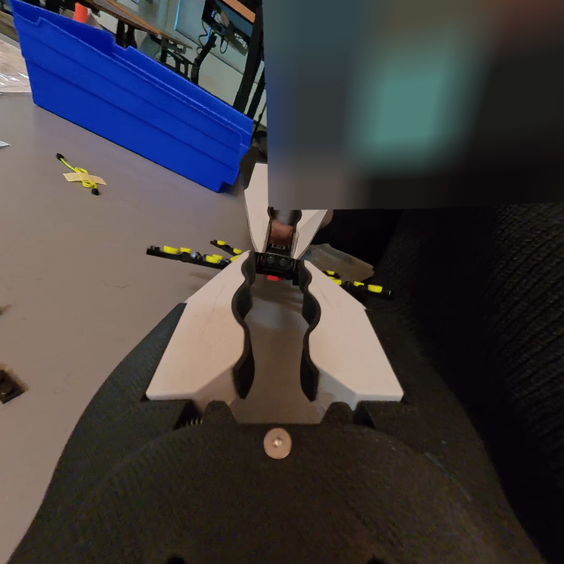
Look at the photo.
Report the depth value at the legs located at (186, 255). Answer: Around 13.9 cm.
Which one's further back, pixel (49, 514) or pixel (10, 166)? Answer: pixel (10, 166)
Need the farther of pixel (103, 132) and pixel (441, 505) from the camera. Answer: Pixel (103, 132) lies farther out.
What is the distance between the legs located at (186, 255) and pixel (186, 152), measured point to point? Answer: It comes to 30.1 cm.
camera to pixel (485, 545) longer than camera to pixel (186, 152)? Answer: No
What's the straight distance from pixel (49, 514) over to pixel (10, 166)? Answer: Around 32.4 cm, point to point.
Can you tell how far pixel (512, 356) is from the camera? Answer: Approximately 15.3 cm.
